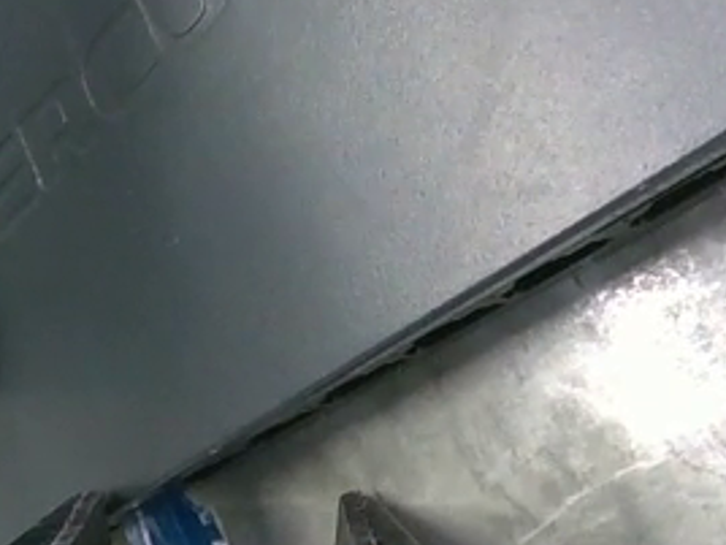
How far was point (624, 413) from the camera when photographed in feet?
0.418

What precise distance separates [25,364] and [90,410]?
0.015 m

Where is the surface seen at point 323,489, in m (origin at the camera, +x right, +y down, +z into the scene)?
(-0.006, 0.032, 0.153)

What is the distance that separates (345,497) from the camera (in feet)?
0.457

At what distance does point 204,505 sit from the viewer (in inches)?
6.56

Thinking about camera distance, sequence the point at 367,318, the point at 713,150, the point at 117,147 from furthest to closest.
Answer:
the point at 117,147, the point at 367,318, the point at 713,150

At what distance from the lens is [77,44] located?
14.1 cm

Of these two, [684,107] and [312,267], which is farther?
[312,267]

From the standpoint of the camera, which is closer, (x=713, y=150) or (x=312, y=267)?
(x=713, y=150)

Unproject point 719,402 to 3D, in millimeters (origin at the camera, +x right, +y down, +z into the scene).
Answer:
(39, 15, 121)

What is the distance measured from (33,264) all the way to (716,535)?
0.096 meters

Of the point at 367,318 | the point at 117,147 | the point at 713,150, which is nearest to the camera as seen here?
the point at 713,150

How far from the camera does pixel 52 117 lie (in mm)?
145

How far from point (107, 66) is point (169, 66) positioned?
0.037 ft

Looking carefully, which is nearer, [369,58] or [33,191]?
[369,58]

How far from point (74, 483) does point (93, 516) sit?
0.064 feet

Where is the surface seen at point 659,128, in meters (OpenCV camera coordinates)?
(0.026, -0.012, 0.098)

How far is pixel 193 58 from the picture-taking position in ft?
0.424

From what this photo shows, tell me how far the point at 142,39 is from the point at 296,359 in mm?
45

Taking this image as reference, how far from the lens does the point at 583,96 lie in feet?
0.334

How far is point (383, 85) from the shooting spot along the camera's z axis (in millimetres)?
114

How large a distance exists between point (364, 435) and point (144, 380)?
1.26 inches

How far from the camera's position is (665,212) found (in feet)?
0.404
